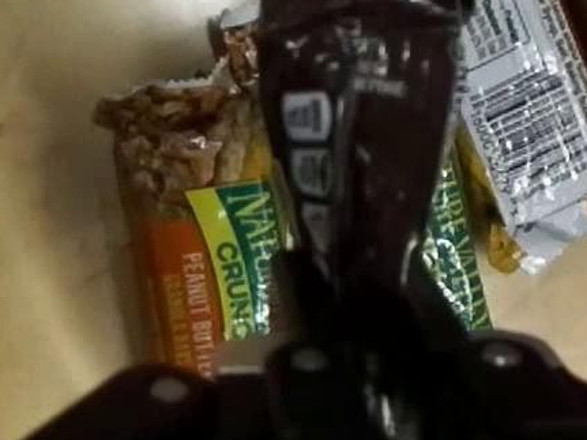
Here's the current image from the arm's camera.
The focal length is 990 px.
Along the viewing direction, how far away is the surface at (83, 132), in inches?
10.7 inches

Say which is more distant from the camera: the surface at (520, 397) or the orange bar near (188, 274).
the orange bar near (188, 274)

Between the dark brown wrapped bar near (365, 100) and the green bar near (452, 249), what's the distance, in inches?
5.2 inches

